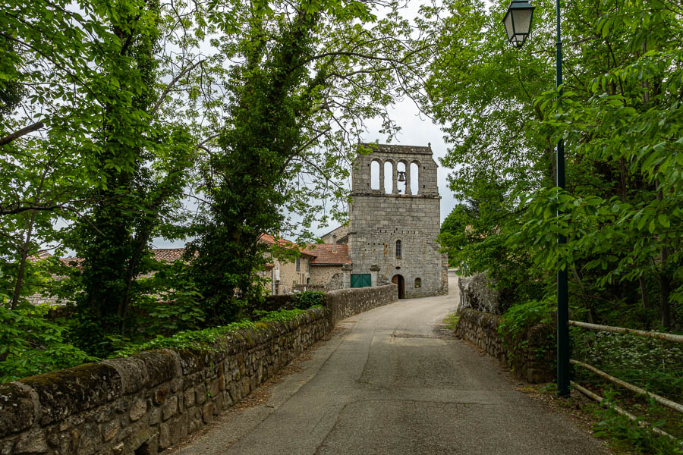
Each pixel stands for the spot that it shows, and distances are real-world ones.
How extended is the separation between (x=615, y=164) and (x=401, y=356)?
225 inches

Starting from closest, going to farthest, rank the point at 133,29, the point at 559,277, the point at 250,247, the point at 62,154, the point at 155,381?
the point at 155,381 → the point at 559,277 → the point at 62,154 → the point at 133,29 → the point at 250,247

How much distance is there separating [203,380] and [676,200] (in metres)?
5.03

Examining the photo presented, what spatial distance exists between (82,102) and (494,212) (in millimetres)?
7983

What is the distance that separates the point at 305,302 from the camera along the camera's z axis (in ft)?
48.0

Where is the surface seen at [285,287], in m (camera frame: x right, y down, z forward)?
(-3.90, 4.17, 31.08)

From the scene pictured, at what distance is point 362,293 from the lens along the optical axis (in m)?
22.1

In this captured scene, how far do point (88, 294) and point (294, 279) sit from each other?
22.9m

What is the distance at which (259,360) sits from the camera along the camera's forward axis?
7.27 m

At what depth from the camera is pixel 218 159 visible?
10953 millimetres

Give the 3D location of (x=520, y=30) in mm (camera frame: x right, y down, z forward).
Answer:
(2675, -2948, 6652)

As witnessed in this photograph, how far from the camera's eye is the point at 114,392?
142 inches

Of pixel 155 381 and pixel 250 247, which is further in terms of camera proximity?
pixel 250 247

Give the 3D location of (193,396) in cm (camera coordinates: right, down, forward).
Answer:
(-166, 189, 497)

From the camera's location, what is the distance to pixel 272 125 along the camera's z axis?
423 inches

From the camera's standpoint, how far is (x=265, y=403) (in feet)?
20.8

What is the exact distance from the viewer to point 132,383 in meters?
3.84

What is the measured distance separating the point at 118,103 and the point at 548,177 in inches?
319

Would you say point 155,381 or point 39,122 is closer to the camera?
point 155,381

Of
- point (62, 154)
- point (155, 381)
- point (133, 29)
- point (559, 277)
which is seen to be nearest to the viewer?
point (155, 381)

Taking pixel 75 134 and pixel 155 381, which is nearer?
pixel 155 381

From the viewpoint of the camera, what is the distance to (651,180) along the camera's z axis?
12.2ft

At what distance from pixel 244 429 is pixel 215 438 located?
0.40 meters
